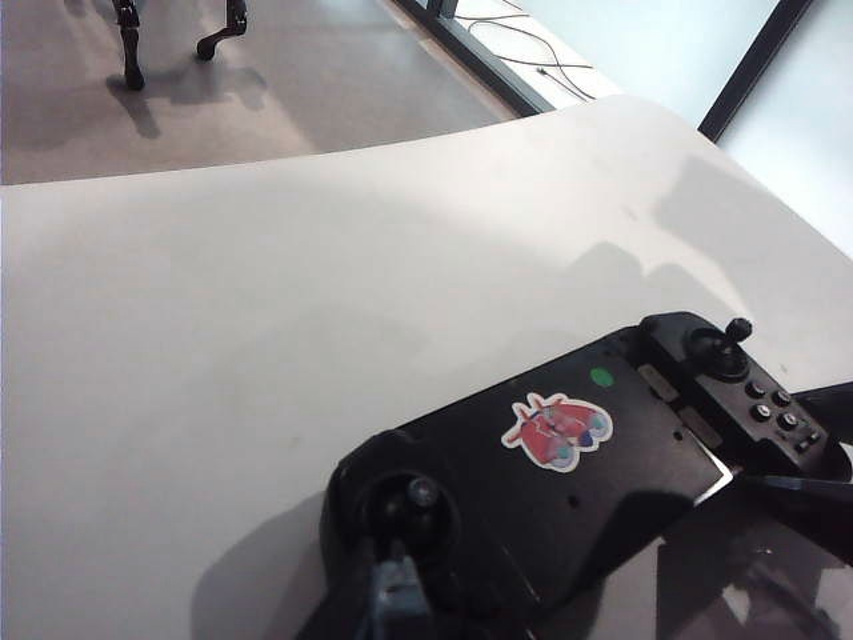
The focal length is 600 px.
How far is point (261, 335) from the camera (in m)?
0.269
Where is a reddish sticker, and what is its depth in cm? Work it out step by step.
Pixel: (555, 427)
Endpoints: (515, 417), (597, 446)
Size in pixels = √((597 − 515)² + (446 − 417)²) = 87 px
True size ≈ 3.5 cm
Depth = focal length × true size / size in pixels = 600 × 3.5 / 87 = 24.1 cm
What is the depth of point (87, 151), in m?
1.310
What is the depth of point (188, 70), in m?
1.603
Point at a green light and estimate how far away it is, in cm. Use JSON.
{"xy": [600, 374], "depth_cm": 26.8}
